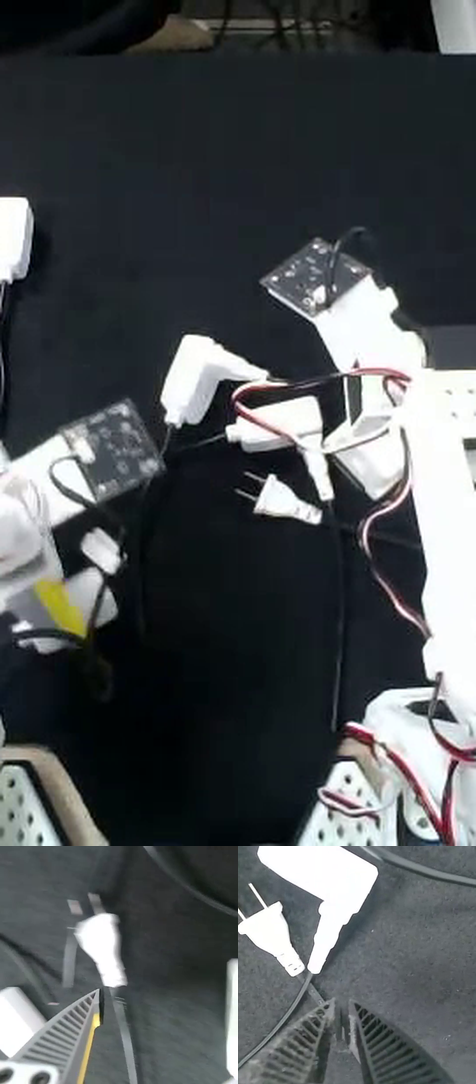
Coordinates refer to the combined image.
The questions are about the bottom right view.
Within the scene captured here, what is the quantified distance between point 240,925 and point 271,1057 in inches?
3.34

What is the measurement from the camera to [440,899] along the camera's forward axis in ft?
0.51

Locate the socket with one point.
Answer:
[315, 869]

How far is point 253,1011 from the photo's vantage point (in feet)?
0.57

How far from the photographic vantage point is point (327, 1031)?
114 mm

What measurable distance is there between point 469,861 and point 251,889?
0.11 metres

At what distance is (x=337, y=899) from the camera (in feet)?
0.44

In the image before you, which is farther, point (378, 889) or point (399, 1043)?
point (378, 889)

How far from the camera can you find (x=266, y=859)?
132mm

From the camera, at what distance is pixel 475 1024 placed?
183mm

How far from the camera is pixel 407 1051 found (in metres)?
0.10

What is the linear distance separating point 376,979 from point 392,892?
50 mm

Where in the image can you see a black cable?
(278, 1026)

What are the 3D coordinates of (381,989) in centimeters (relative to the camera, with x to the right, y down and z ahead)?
(1.4, 1.5, 17.2)

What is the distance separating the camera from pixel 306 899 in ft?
0.50

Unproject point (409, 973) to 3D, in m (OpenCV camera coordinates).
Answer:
(0.031, 0.005, 0.169)

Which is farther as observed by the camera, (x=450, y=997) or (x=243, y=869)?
(x=450, y=997)

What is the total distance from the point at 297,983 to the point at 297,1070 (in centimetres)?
8.3

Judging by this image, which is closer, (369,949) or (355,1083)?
(369,949)
